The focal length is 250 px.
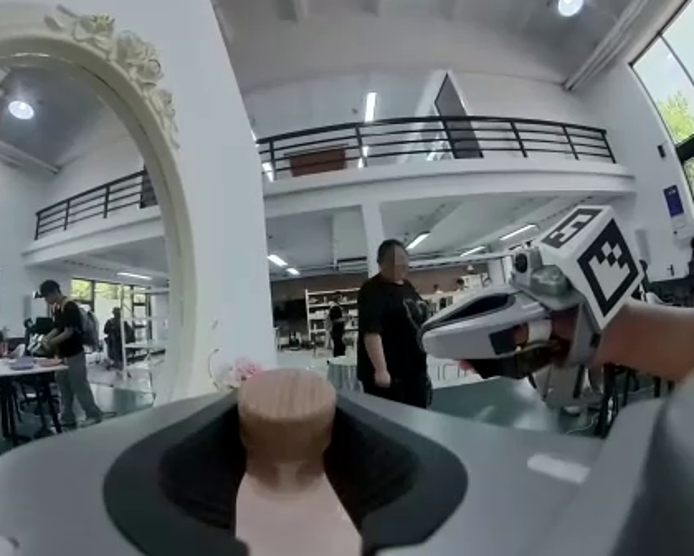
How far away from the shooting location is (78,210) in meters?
2.727

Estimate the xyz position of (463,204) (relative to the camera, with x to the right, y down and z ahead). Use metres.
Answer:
(1.778, -1.078, 3.702)

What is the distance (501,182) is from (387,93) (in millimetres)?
2681

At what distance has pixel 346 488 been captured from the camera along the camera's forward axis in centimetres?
7.7

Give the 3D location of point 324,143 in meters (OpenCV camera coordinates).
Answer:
(-0.254, -1.975, 3.412)

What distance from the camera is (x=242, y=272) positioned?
0.735m

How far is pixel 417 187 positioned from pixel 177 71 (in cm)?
328.8

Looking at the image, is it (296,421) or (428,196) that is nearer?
(296,421)

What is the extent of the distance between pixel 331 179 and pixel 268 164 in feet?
3.241

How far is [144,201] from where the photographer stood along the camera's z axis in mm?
2917

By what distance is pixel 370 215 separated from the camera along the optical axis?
3.131 meters

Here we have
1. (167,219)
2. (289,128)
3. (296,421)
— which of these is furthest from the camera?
(289,128)

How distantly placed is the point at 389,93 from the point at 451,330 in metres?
5.446

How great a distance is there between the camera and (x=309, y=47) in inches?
122.71

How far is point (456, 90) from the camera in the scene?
391.6 centimetres

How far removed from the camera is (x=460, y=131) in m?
3.784

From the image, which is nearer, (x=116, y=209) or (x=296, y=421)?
(x=296, y=421)
